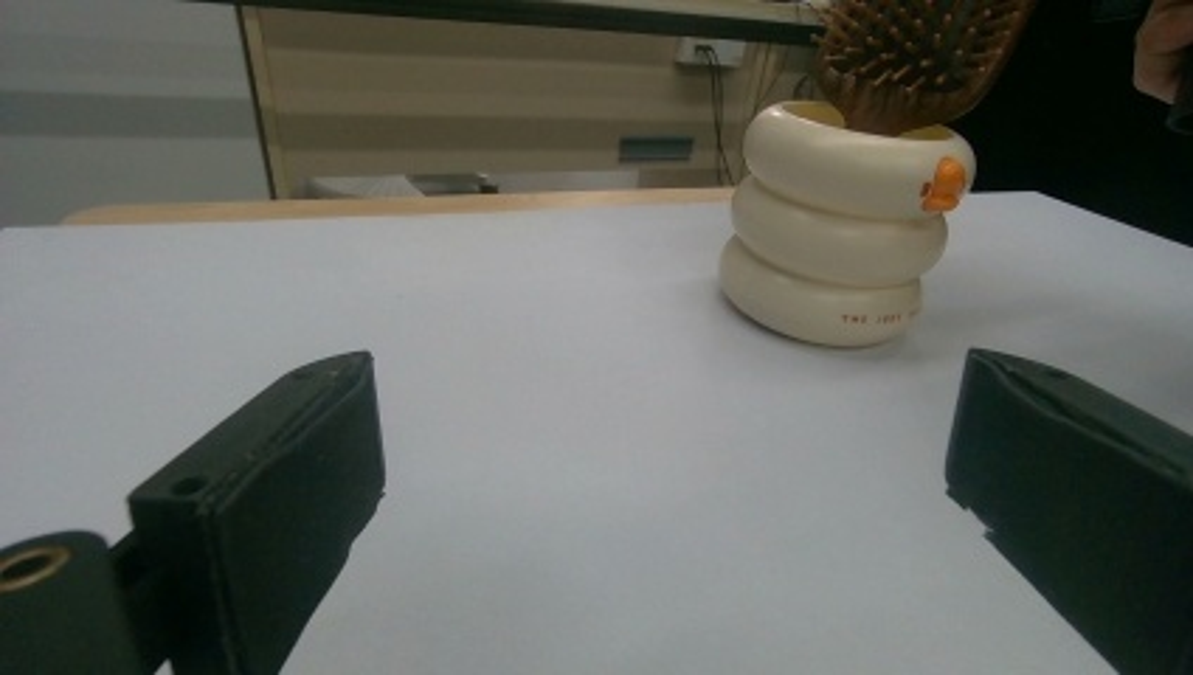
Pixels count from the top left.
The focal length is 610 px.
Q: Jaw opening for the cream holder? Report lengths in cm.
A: 10 centimetres
